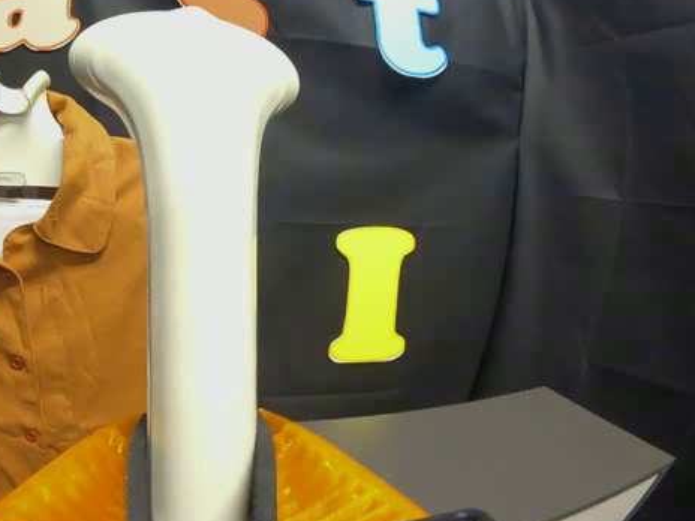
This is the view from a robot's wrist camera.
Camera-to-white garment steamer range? 11.6 cm
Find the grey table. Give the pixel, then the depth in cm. 511,461, 50.6 cm
